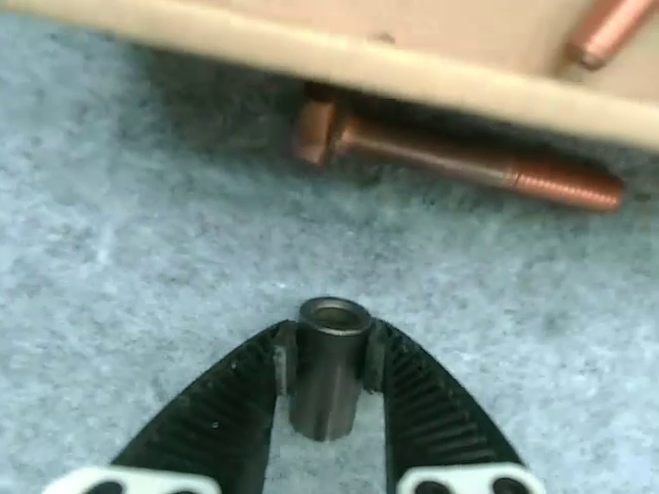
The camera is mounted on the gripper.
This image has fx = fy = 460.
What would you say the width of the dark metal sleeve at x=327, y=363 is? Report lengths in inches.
0.6 in
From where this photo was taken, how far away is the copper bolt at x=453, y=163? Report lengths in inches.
3.8 in
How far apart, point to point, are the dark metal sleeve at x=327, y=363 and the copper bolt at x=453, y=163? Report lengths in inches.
2.1 in
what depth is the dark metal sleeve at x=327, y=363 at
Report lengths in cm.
11.0 cm
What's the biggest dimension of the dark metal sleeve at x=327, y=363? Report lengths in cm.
3.7 cm
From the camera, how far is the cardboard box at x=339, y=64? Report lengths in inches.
2.0 in
